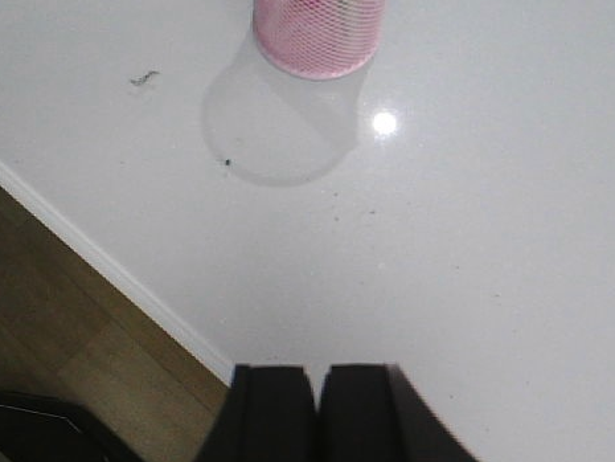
1. How far is point (490, 440) from me, looking through this camera (mm)? Roughly is fine. Leave out the unit.
328
2. From the camera, how far is point (24, 11) (mm)? Roughly is fine. Leave out the unit.
408
3. What is the depth value of point (224, 221) (mm)? Roughly is fine. Leave out the unit.
364
4. How far off is point (546, 245) from whoever took this picture (mm)? Roughly is fine. Leave out the unit.
371
5. How much larger is the depth of point (165, 7) than that of point (282, 248) (mm)? Roughly is fine. Leave out the unit.
56
6. Checking: how far is point (45, 43) from my camera right now (mm)? Roughly is fine. Leave out the unit.
400
